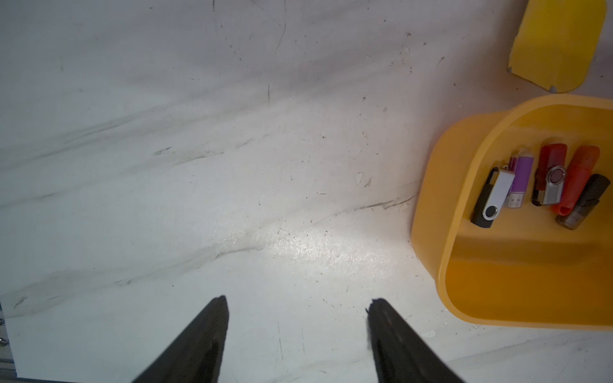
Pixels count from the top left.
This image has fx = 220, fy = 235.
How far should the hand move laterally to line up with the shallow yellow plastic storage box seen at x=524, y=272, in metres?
right: 0.243
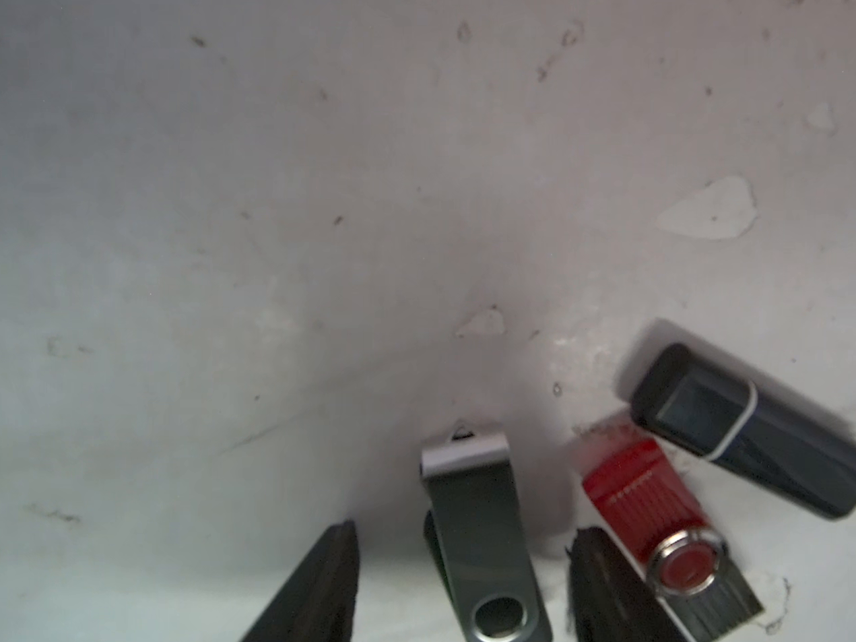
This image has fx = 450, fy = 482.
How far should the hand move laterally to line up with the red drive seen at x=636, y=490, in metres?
right: 0.033
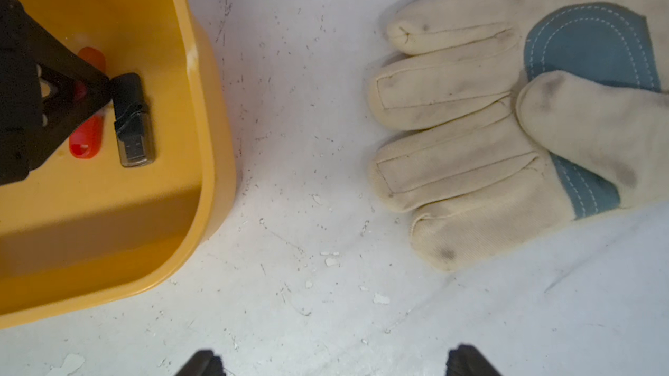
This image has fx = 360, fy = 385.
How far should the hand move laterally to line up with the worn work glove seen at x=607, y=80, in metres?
right: 0.154
